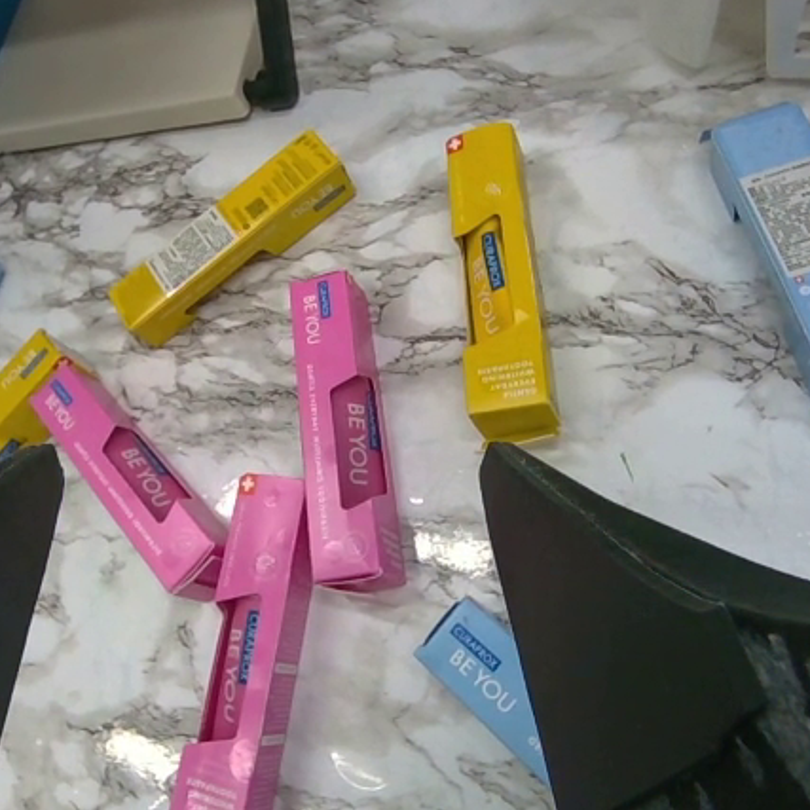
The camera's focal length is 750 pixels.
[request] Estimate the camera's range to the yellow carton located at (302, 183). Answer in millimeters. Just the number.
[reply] 429
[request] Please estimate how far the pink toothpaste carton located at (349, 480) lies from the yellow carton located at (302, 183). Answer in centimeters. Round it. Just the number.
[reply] 18
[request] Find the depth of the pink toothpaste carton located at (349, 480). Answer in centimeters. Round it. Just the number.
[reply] 35
